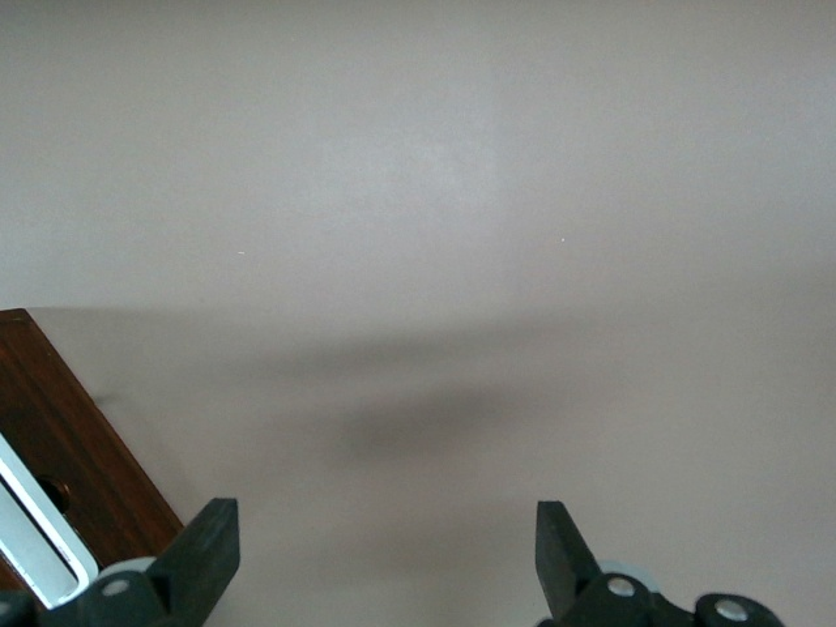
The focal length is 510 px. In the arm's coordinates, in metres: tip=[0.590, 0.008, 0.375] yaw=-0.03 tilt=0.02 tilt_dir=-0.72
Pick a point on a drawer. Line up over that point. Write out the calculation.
Drawer: at (59, 477)
Where the gripper would land: (403, 304)
Error right in the image ≈ -0.315 m
Error up in the image ≈ -0.139 m
Image right, in the arm's axes = (cos(yaw), sin(yaw)) = (cos(-0.03), sin(-0.03)) = (1.000, -0.030)
Image up, in the arm's axes = (-sin(yaw), cos(yaw)) = (0.030, 1.000)
Move = error right × image right + error up × image up = -0.315 × (1.000, -0.030) + (-0.139) × (0.030, 1.000) = (-0.319, -0.130) m
Goal = tip + move = (0.590, 0.008) + (-0.319, -0.130) = (0.271, -0.122) m
Distance to move = √((-0.319)² + (-0.130)²) = 0.344 m
Lined up already (within 0.02 m)? 0.344 ≥ 0.02, so no
